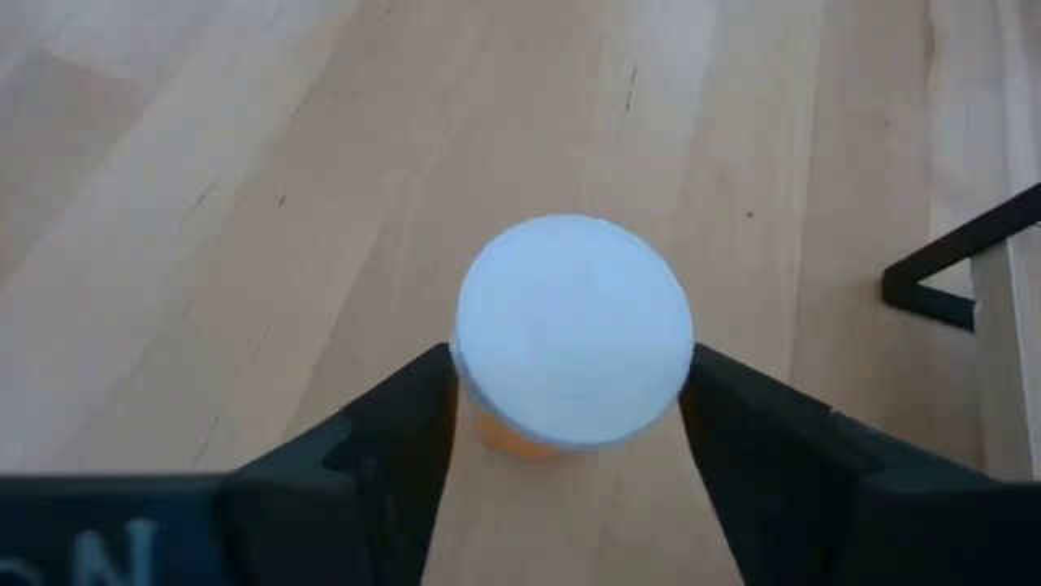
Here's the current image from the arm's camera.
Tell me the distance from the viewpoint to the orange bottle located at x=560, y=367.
9.2 cm

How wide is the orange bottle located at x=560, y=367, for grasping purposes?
4.4 cm

